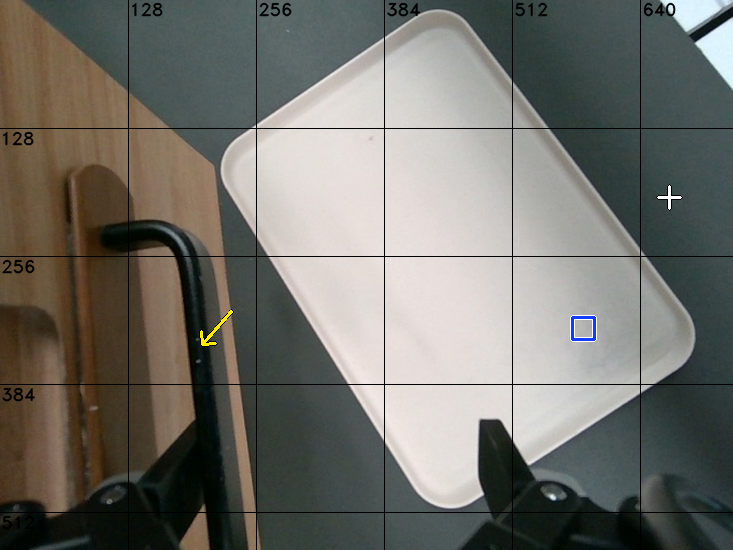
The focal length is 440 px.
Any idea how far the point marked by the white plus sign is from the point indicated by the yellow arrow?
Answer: roughly 16.2 in
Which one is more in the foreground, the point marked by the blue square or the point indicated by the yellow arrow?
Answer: the point indicated by the yellow arrow
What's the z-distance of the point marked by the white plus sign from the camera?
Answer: roughly 15.1 in
